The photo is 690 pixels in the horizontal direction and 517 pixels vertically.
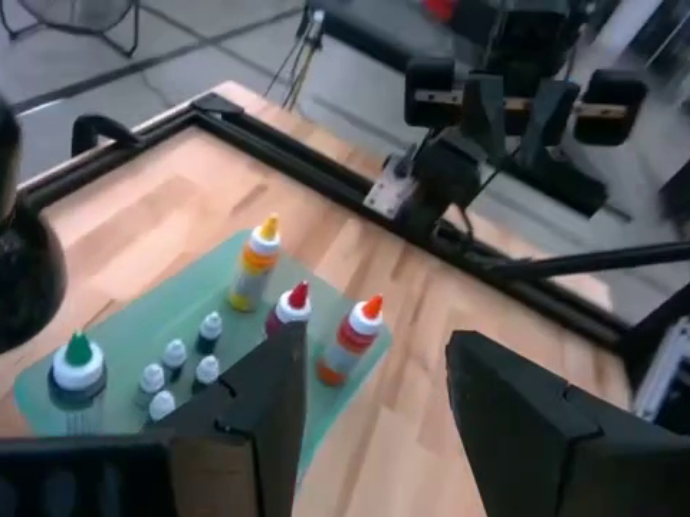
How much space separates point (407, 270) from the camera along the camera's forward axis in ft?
2.08

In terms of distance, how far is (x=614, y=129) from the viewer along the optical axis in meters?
0.39

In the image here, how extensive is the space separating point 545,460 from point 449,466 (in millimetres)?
418

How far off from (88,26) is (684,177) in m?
3.72

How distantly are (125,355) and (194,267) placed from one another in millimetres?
126

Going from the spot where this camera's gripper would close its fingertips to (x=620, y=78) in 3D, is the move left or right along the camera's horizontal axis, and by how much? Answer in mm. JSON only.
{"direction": "right", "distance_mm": 207}

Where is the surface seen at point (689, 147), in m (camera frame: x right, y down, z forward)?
(2.700, -0.874, 3.647)

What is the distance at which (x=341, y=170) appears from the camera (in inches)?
28.37

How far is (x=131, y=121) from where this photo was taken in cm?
200.5

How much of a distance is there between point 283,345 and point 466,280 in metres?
0.61

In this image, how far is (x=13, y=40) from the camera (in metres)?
2.09

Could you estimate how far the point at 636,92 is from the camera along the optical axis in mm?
363

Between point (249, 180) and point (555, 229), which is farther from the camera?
point (555, 229)

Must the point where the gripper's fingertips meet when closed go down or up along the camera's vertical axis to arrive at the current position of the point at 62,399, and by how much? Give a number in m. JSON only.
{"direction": "down", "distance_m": 0.069}

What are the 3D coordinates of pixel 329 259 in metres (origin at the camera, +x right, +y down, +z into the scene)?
(-0.019, 0.001, 0.591)

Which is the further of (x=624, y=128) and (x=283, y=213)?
(x=283, y=213)

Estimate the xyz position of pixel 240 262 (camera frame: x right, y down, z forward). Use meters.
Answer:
(-0.100, 0.003, 0.447)

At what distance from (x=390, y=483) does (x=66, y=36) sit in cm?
268.3

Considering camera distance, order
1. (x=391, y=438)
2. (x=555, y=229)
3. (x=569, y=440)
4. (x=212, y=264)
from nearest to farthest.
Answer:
(x=569, y=440) < (x=391, y=438) < (x=212, y=264) < (x=555, y=229)

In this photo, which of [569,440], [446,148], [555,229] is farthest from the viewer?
[555,229]

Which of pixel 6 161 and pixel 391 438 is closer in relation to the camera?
pixel 6 161

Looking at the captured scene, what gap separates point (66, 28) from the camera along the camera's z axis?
2264 mm

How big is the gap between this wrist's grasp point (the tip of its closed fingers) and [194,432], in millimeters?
59

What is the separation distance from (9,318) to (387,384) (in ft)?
1.11

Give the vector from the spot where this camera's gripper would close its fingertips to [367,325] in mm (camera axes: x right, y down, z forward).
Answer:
(10, 37, 292)

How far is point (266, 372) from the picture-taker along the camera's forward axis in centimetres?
7.7

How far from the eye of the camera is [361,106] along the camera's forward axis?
264.6 cm
